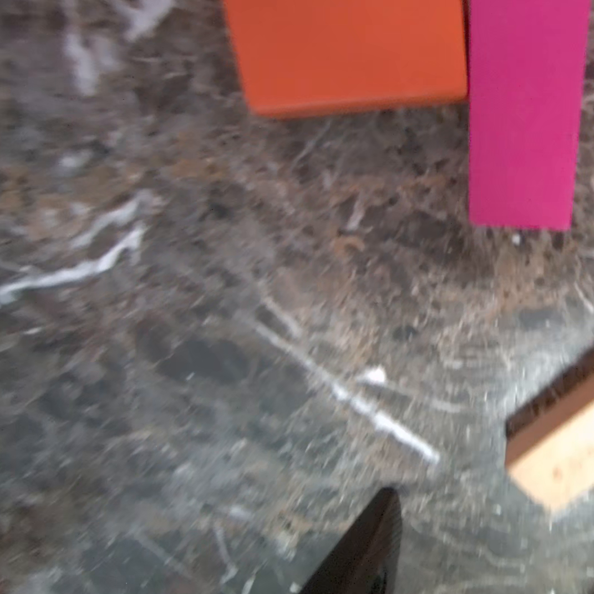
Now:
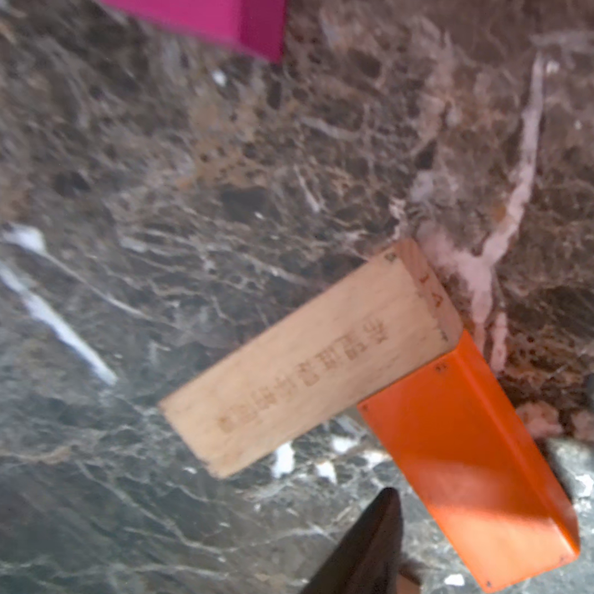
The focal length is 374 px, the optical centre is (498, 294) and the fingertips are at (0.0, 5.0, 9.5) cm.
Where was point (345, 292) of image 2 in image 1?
out of view
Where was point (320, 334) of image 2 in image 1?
out of view
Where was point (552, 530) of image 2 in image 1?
out of view
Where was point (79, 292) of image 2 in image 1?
[411, 404]
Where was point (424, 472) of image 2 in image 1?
out of view
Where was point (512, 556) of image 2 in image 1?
out of view
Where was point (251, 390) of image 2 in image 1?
[578, 449]
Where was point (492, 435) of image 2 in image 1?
out of view
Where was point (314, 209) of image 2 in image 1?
[590, 311]
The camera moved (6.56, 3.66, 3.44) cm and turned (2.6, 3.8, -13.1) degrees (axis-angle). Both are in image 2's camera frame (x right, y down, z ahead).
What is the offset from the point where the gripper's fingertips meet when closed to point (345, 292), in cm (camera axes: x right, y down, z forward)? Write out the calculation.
In image 1: out of view, so can't triangulate
Estimated depth ≈ 8.3 cm
Right of the camera = (x − centre x) × depth / focal length = (345 − 498) × 8.3 / 374 = -3.4 cm
Down from the camera = (y − centre y) × depth / focal length = (292 − 294) × 8.3 / 374 = 0.0 cm
Offset = (right, down, depth) − fingertips = (-3.4, 0.0, 8.3) − (0.0, 5.0, 9.5) = (-3.4, -5.0, -1.2) cm
If I closed now, would that point be between the fingertips? no
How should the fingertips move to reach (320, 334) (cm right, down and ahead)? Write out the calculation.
In image 1: out of view, so can't triangulate
Estimated depth ≈ 8.6 cm
Right of the camera = (x − centre x) × depth / focal length = (320 − 498) × 8.6 / 374 = -4.1 cm
Down from the camera = (y − centre y) × depth / focal length = (334 − 294) × 8.6 / 374 = 0.9 cm
Offset = (right, down, depth) − fingertips = (-4.1, 0.9, 8.6) − (0.0, 5.0, 9.5) = (-4.1, -4.1, -0.9) cm
If I closed now, would that point be between the fingertips? no
